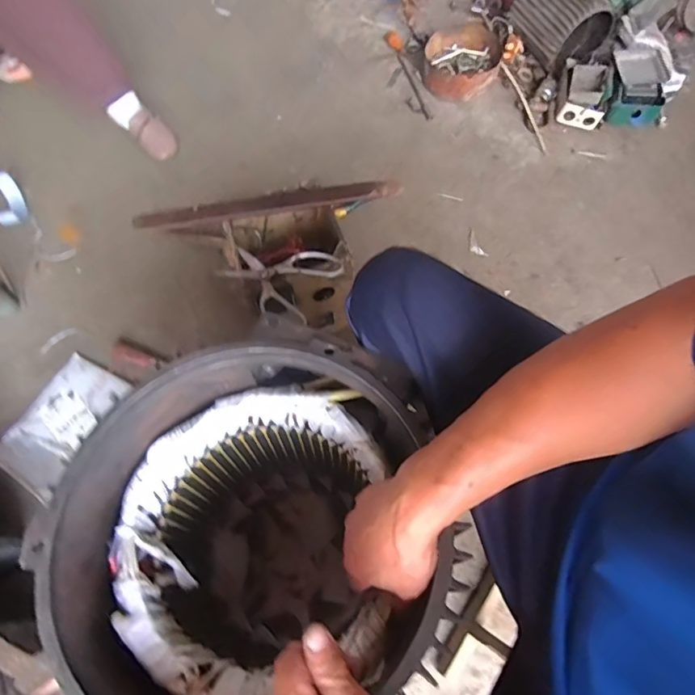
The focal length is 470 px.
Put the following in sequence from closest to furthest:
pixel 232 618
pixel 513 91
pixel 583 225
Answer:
pixel 232 618, pixel 583 225, pixel 513 91

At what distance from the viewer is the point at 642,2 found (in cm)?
110.3

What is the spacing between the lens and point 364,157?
3.845ft

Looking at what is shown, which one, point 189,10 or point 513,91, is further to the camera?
point 189,10

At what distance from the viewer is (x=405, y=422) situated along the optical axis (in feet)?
1.476

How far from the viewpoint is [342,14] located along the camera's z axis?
1.417m

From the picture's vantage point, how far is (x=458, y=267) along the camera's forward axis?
105.3 cm

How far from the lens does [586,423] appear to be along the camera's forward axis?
11.84 inches

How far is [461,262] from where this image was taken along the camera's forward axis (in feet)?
3.459

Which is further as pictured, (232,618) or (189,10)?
(189,10)

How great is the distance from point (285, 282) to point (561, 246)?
2.128 ft

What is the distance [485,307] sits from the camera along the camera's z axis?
17.32 inches

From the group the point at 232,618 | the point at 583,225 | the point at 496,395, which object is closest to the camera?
the point at 496,395

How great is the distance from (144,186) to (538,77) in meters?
1.039

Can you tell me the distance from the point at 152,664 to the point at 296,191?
68.3 cm

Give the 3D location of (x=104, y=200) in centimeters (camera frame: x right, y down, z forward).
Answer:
(-59.0, -35.6, 114.9)

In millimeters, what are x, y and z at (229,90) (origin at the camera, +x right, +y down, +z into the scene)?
(-328, -716, 1320)

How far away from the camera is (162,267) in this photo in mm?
1053

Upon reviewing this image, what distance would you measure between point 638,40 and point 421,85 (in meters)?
0.586

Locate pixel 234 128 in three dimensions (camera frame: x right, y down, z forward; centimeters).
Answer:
(-30.3, -58.7, 127.0)

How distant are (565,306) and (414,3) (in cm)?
100.5

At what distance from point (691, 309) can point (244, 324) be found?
0.888m

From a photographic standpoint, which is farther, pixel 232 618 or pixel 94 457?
pixel 232 618
